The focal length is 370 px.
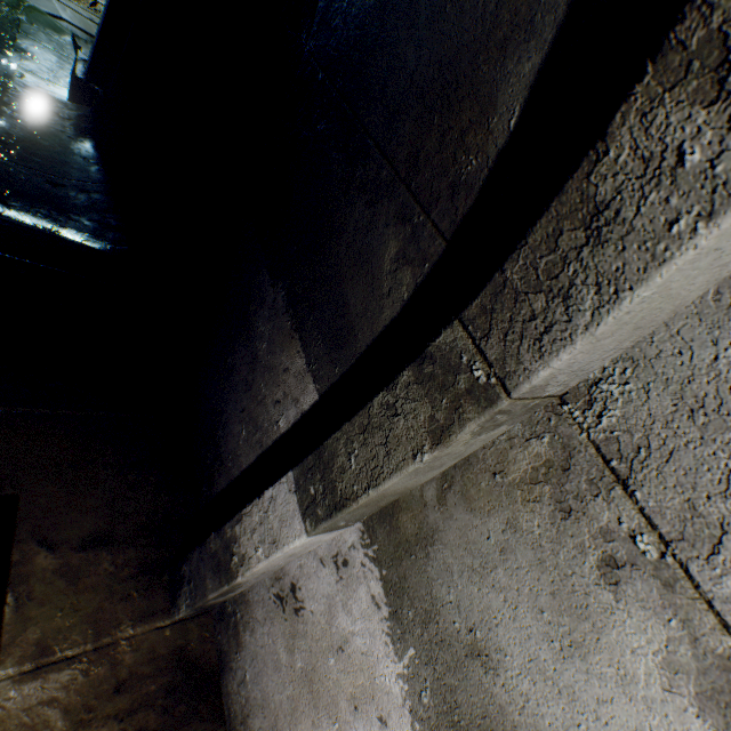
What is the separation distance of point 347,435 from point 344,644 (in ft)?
2.84

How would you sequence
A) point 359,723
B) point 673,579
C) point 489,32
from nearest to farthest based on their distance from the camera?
1. point 673,579
2. point 489,32
3. point 359,723

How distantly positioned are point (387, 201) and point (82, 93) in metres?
6.64

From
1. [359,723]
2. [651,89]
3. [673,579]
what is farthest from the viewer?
[359,723]

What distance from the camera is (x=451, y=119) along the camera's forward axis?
1.25 metres

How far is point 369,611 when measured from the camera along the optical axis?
1372 mm

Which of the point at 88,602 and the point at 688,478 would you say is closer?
the point at 688,478

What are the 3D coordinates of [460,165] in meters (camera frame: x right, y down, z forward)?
(0.32, -0.67, 1.22)

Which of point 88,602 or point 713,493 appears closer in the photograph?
point 713,493

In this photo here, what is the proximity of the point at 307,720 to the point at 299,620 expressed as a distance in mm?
350

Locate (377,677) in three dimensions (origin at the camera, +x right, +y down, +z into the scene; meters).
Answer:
(0.04, 1.12, 1.31)

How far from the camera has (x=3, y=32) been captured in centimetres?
568

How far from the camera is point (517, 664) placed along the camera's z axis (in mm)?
993

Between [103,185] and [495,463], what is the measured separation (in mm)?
5671

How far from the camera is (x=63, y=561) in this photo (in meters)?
1.81

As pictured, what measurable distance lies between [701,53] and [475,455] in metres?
0.96

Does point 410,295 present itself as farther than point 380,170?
No

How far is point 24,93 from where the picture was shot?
4.96 m

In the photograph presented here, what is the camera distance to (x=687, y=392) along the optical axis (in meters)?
0.74

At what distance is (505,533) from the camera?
1.05 metres

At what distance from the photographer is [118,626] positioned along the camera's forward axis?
180 cm

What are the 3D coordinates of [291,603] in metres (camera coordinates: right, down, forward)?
(-0.34, 1.09, 1.67)

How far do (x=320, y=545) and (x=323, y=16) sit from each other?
2738 mm
